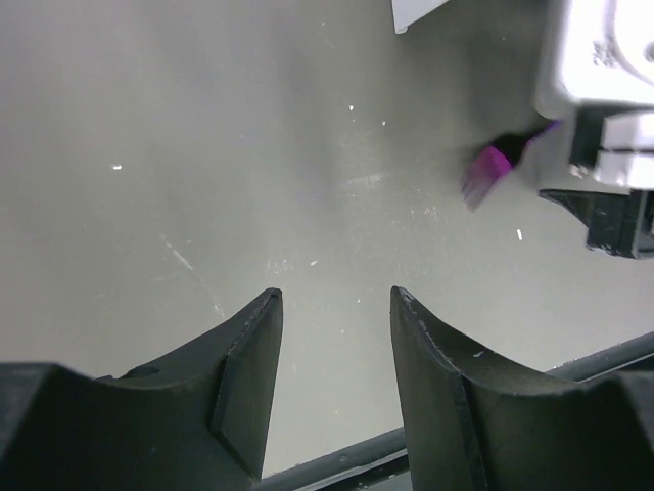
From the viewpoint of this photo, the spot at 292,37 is 21 cm away.
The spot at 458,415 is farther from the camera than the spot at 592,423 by 3 cm.
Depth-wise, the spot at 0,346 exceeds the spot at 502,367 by 14 cm.
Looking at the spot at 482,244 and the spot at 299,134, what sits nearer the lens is the spot at 299,134.
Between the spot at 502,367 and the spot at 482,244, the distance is 21 cm.
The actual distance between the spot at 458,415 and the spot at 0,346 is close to 26 cm.
